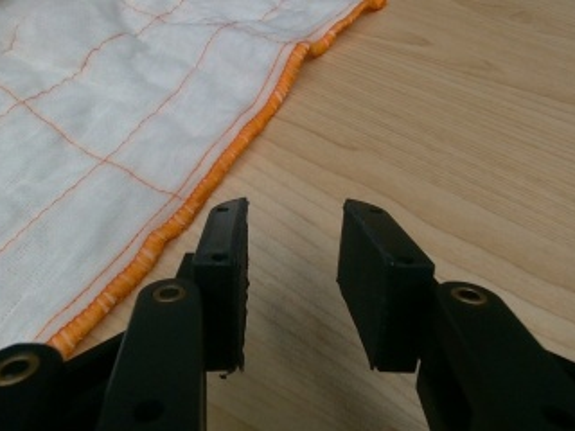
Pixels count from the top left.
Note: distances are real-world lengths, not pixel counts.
Please determine how far apart point (214, 101) and point (155, 56) are. -> 0.043 m
What's the as-the-crow-flies distance from point (49, 248) to point (11, 160)? -> 0.045 m
Tell me which of point (155, 56) and point (49, 248) sits nearer to the lens. -> Point (49, 248)
Answer this for the image: point (4, 315) closer to the camera than point (11, 160)? Answer yes or no. -> Yes
How far is point (326, 162) from where the picture was taken? -> 0.165 m
In this picture, how far from the camera is point (281, 155)? -> 0.164 m
the depth at point (214, 101)? -> 0.172 m
